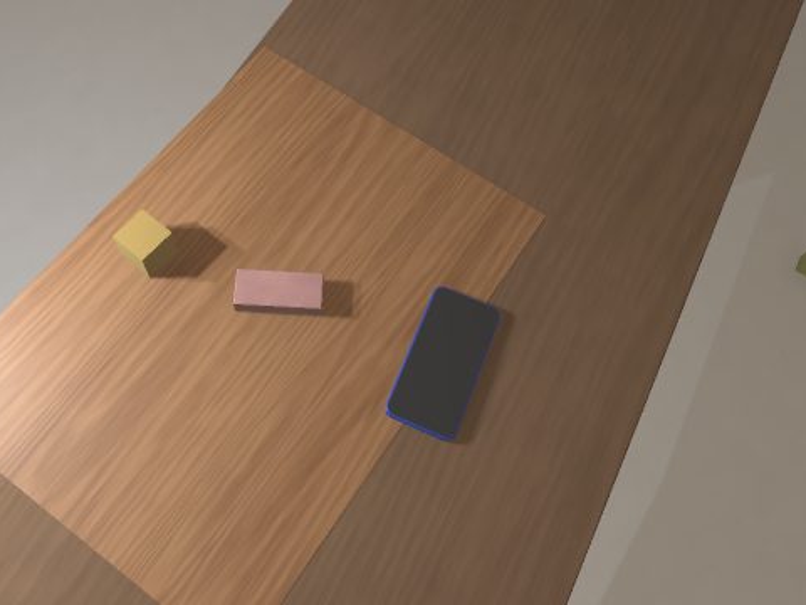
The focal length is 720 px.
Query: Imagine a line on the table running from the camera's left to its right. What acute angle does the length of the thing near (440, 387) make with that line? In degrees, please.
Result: 68 degrees
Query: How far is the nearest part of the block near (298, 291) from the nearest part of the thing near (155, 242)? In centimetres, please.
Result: 6.6 cm
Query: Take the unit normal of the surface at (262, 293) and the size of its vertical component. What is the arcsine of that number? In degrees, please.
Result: 90 degrees
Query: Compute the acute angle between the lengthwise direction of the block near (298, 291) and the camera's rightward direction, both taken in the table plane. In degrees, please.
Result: 0 degrees
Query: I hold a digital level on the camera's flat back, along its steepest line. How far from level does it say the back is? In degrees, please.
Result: 24 degrees
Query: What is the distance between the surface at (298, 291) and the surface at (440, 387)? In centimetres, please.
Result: 15.9 cm
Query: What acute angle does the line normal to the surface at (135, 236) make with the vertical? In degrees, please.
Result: 0 degrees
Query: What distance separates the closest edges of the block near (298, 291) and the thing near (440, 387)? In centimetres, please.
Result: 8.9 cm
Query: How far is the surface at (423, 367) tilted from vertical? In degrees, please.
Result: 90 degrees
